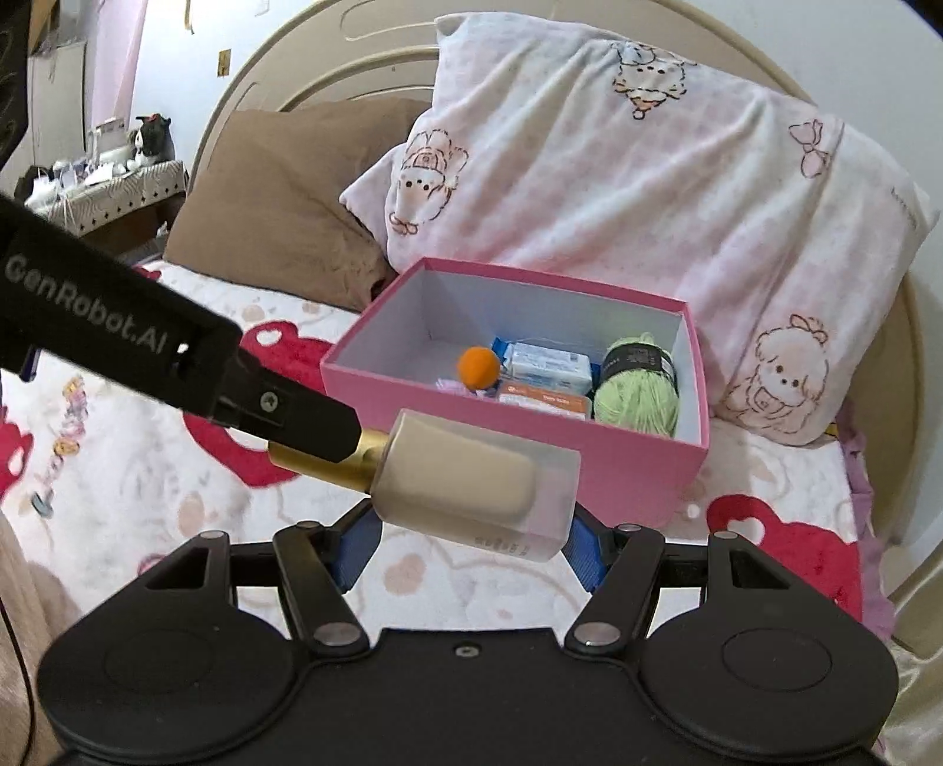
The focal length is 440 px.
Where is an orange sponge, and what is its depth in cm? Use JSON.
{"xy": [479, 365], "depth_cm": 40.7}
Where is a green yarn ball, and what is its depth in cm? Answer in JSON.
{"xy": [640, 400], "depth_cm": 35.4}
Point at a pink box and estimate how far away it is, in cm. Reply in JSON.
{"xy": [407, 342], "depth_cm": 47.1}
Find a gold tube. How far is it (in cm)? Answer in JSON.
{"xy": [355, 472], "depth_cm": 13.8}
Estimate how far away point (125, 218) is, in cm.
103.7
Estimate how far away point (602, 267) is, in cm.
44.6
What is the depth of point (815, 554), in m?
0.284
